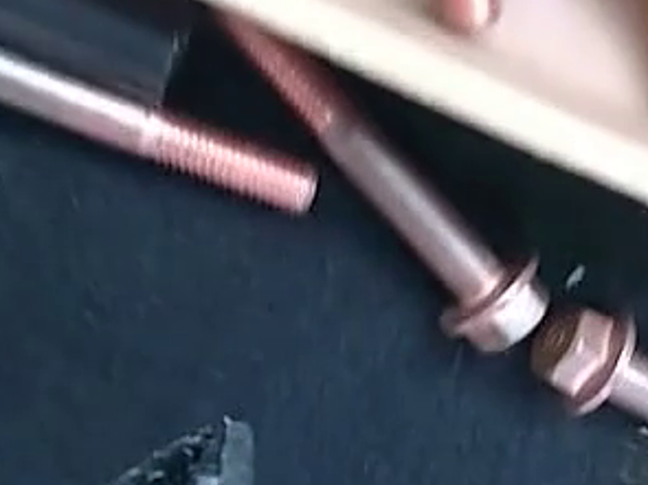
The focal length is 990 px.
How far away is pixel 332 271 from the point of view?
0.177 metres

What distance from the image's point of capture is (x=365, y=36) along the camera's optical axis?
4.60 inches

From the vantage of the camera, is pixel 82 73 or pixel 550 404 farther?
pixel 550 404

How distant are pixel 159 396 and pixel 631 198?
3.65 inches

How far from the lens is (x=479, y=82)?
0.119 metres

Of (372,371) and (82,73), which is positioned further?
(372,371)

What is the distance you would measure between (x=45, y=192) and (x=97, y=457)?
5.4 centimetres

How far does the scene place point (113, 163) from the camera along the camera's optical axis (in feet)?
0.559

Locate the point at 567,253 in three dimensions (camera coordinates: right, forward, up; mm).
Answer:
(43, 175, -2)

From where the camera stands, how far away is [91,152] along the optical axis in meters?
0.170

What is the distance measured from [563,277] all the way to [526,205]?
0.61 inches

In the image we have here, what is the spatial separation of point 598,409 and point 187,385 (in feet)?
0.255

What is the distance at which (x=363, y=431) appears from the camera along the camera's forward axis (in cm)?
18.8

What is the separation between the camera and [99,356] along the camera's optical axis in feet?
0.599

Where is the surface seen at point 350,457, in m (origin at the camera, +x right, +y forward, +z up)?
(0.005, 0.190, -0.042)

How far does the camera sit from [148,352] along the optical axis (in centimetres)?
18.2

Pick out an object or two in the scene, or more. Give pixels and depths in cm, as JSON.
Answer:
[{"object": "black sleeve", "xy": [64, 20], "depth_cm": 15.3}]
